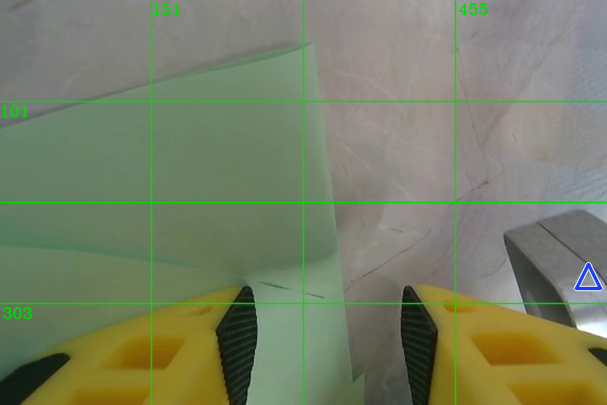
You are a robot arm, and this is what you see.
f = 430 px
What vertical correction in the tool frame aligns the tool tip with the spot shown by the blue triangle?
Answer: 1.1 centimetres up
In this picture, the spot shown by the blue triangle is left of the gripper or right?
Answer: Right
